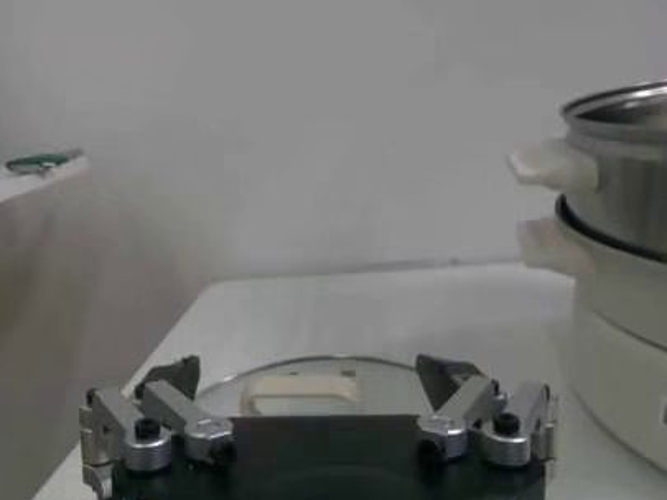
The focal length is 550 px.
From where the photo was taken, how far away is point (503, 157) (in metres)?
0.691

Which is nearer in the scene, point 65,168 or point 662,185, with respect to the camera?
point 662,185

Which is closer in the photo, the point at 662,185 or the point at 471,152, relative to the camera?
the point at 662,185

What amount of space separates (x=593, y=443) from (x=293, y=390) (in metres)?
0.211

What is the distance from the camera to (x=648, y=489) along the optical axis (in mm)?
355

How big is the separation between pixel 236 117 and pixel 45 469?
0.767 m

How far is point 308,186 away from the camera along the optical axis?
73.4 centimetres

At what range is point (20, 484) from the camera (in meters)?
0.997

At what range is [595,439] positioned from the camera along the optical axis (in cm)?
39.8

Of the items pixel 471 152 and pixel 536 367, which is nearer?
pixel 536 367

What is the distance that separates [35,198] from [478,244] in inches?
25.76

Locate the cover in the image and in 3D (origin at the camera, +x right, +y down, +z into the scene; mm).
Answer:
(312,384), at (-16, 94, 384)

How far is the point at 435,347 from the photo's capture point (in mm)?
540

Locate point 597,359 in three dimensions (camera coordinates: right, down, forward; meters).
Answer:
(0.175, 0.073, 0.384)

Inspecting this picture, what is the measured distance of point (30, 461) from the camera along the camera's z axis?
0.972 metres

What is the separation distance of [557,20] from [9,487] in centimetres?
120.4

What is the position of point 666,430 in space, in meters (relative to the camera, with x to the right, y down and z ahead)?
(0.193, 0.105, 0.340)

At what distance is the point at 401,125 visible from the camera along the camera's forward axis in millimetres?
694
